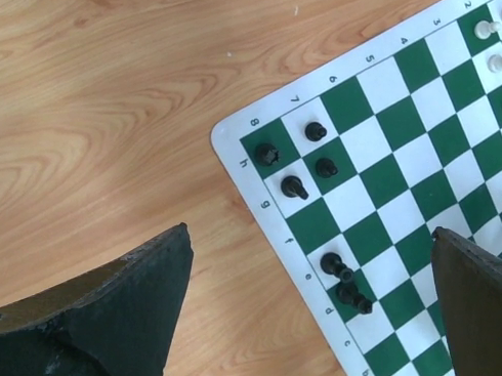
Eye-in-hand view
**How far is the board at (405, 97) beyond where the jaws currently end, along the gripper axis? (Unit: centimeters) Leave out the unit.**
22

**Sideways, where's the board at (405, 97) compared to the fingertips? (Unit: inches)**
right by 3

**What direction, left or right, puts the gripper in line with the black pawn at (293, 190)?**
left

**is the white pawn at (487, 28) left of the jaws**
nope

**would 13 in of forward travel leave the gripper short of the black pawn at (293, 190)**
nope

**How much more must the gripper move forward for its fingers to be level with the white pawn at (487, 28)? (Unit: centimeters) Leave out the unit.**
28

